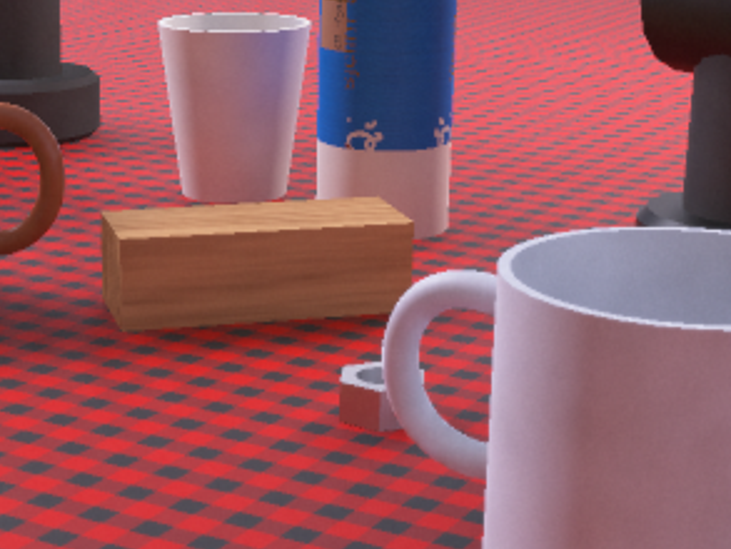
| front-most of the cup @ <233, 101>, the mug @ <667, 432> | The mug. |
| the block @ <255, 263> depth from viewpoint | 62.8 cm. |
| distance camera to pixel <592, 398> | 38.4 cm. |
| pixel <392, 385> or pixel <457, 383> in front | Pixel <392, 385>. |
